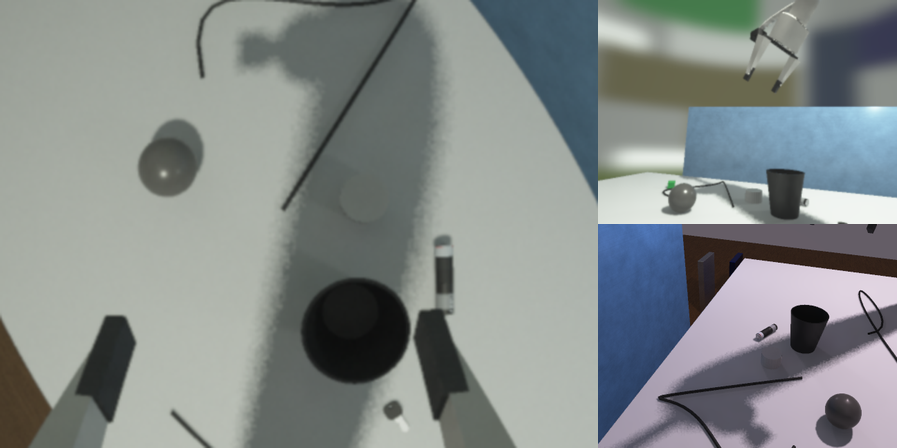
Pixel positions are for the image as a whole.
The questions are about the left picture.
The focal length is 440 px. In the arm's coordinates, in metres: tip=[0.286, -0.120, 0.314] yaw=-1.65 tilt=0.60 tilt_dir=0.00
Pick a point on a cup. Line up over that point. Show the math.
Cup: at (356, 330)
Going straight down, the gripper lands at: (307, 262)
Offset right in the image ≈ 0.044 m
Offset up in the image ≈ -0.066 m
Image right, in the arm's axes = (cos(yaw), sin(yaw)) = (cos(-1.65), sin(-1.65)) = (-0.079, -0.997)
Image up, in the arm's axes = (-sin(yaw), cos(yaw)) = (0.997, -0.079)
Move = offset right × image right + offset up × image up = 0.044 × (-0.079, -0.997) + (-0.066) × (0.997, -0.079) = (-0.069, -0.039) m
Goal = tip + move = (0.286, -0.120) + (-0.069, -0.039) = (0.217, -0.159) m
Distance to move = √((-0.069)² + (-0.039)²) = 0.079 m
Lined up before the move (within 0.02 m)? 0.079 ≥ 0.02, so no
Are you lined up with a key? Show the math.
Key: at (396, 415)
Going straight down, the gripper lands at: (307, 262)
Offset right in the image ≈ 0.084 m
Offset up in the image ≈ -0.156 m
Image right, in the arm's axes = (cos(yaw), sin(yaw)) = (cos(-1.65), sin(-1.65)) = (-0.079, -0.997)
Image up, in the arm's axes = (-sin(yaw), cos(yaw)) = (0.997, -0.079)
Move = offset right × image right + offset up × image up = 0.084 × (-0.079, -0.997) + (-0.156) × (0.997, -0.079) = (-0.162, -0.071) m
Goal = tip + move = (0.286, -0.120) + (-0.162, -0.071) = (0.124, -0.191) m
Distance to move = √((-0.162)² + (-0.071)²) = 0.177 m
Lined up (within 0.02 m)? 0.177 ≥ 0.02, so no
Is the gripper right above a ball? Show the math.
Ball: at (167, 166)
Going straight down, the gripper lands at: (307, 262)
Offset right in the image ≈ -0.115 m
Offset up in the image ≈ 0.089 m
Image right, in the arm's axes = (cos(yaw), sin(yaw)) = (cos(-1.65), sin(-1.65)) = (-0.079, -0.997)
Image up, in the arm's axes = (-sin(yaw), cos(yaw)) = (0.997, -0.079)
Move = offset right × image right + offset up × image up = -0.115 × (-0.079, -0.997) + 0.089 × (0.997, -0.079) = (0.098, 0.108) m
Goal = tip + move = (0.286, -0.120) + (0.098, 0.108) = (0.384, -0.012) m
Distance to move = √(0.098² + 0.108²) = 0.146 m
Lined up (within 0.02 m)? 0.146 ≥ 0.02, so no
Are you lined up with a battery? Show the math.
Battery: at (444, 278)
Going straight down, the gripper lands at: (307, 262)
Offset right in the image ≈ 0.126 m
Offset up in the image ≈ -0.018 m
Image right, in the arm's axes = (cos(yaw), sin(yaw)) = (cos(-1.65), sin(-1.65)) = (-0.079, -0.997)
Image up, in the arm's axes = (-sin(yaw), cos(yaw)) = (0.997, -0.079)
Move = offset right × image right + offset up × image up = 0.126 × (-0.079, -0.997) + (-0.018) × (0.997, -0.079) = (-0.028, -0.124) m
Goal = tip + move = (0.286, -0.120) + (-0.028, -0.124) = (0.258, -0.244) m
Distance to move = √((-0.028)² + (-0.124)²) = 0.127 m
Lined up (within 0.02 m)? 0.127 ≥ 0.02, so no
